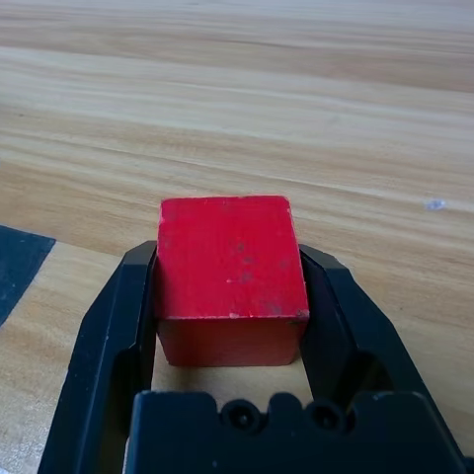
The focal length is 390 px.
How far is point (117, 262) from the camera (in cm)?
16.1
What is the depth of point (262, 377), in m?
0.129
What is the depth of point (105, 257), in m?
0.164
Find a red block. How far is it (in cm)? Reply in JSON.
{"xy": [230, 290], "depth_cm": 10.5}
